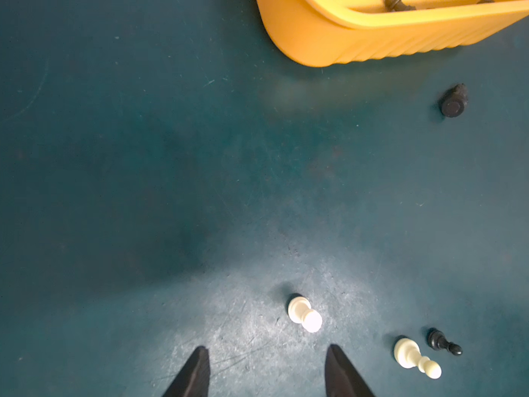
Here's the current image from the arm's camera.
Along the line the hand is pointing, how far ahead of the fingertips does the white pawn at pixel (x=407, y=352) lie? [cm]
about 7.5 cm
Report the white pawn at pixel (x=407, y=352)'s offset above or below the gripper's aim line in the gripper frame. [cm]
9.0 cm down
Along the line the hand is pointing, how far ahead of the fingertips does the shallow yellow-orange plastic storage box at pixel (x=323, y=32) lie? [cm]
about 11.1 cm
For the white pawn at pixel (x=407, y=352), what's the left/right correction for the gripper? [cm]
11.2 cm right
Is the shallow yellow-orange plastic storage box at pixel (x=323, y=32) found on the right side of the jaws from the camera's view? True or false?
true
